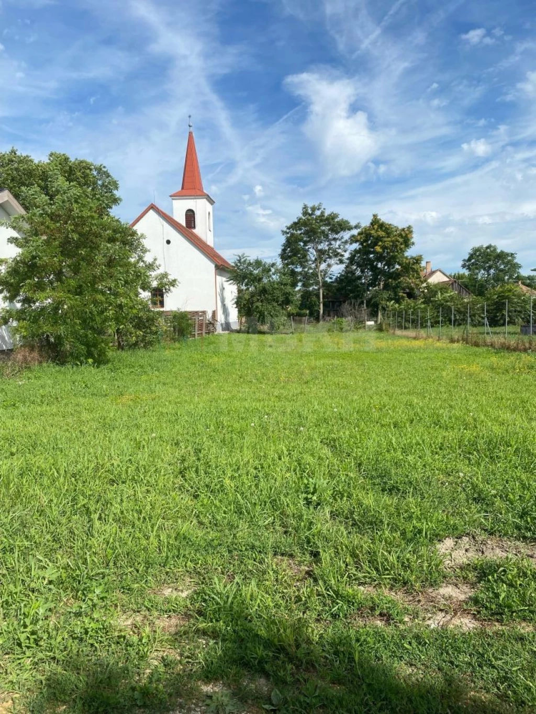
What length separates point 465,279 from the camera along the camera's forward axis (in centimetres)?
6412

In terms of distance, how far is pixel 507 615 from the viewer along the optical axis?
2.06 meters

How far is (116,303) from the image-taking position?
10977 mm

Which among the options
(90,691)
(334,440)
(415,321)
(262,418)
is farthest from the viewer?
(415,321)

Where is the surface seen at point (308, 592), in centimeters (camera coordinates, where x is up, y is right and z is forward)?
(-124, 21, 221)

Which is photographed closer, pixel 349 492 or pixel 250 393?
pixel 349 492

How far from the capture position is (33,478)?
353cm

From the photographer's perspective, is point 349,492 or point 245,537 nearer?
point 245,537

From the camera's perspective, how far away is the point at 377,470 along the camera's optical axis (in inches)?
143

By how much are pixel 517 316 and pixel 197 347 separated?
553 inches

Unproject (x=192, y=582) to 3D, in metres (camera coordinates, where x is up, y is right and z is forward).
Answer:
(-1.25, -0.42, 2.33)

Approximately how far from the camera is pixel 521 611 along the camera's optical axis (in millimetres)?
2080

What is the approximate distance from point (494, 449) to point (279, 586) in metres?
2.81

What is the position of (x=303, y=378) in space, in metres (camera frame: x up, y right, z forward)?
(-0.46, 0.75, 8.91)

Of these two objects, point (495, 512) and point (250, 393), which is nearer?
point (495, 512)

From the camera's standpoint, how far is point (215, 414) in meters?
5.59

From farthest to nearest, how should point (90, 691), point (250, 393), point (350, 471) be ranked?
point (250, 393)
point (350, 471)
point (90, 691)

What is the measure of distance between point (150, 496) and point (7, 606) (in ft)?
3.87

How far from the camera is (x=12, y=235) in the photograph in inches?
499

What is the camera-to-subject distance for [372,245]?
3731cm

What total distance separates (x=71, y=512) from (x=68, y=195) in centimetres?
1070

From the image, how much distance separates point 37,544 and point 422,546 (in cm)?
238

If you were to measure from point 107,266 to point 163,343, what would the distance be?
17.5 feet
